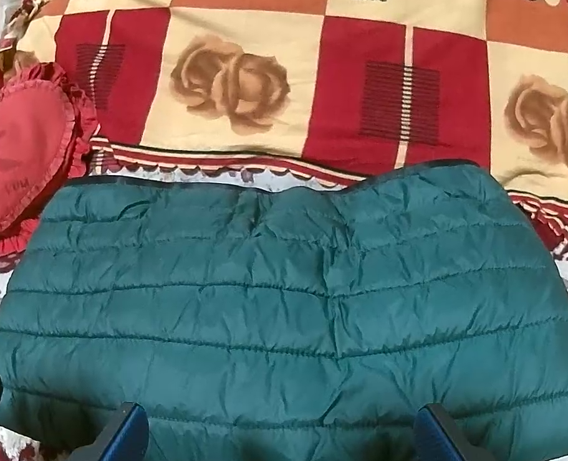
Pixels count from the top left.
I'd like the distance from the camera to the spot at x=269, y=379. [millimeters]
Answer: 192
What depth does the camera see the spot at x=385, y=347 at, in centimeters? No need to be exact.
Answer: 20
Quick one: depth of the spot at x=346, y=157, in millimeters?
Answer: 555
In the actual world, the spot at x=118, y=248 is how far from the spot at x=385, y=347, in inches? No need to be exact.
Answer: 8
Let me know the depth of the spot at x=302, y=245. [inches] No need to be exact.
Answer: 10
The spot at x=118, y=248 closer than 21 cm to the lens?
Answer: nope
